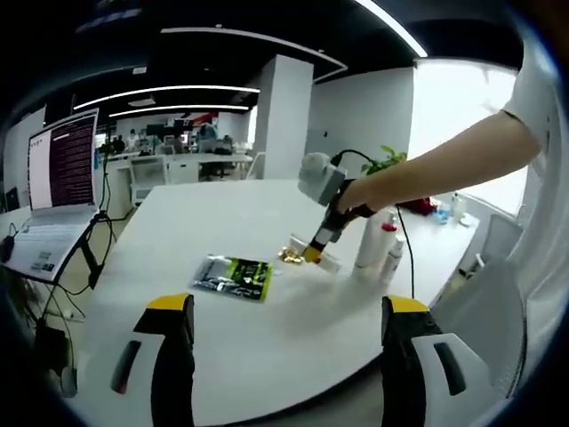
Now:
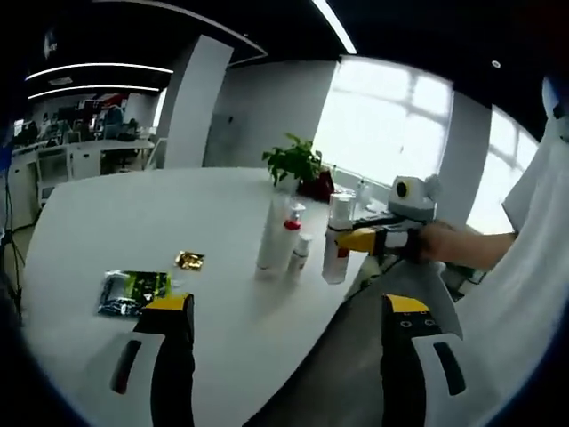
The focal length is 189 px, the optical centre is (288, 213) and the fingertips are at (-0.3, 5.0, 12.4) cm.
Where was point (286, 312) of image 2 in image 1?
[374, 308]
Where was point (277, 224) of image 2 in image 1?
[376, 226]
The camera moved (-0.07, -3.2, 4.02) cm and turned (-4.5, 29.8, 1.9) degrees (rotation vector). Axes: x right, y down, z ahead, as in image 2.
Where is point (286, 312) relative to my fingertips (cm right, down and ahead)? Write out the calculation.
Match in image 1: (374, 308)
Lens distortion: too large to triangulate
Depth by eye ~ 32.8 cm
Right of the camera ~ -0.3 cm
Down from the camera ~ 19.2 cm
From the fingertips = (right, down, depth) - fingertips = (-0.3, 19.2, 32.8) - (-0.3, 5.0, 12.4) = (0.0, 14.2, 20.4) cm
Between the fingers? no
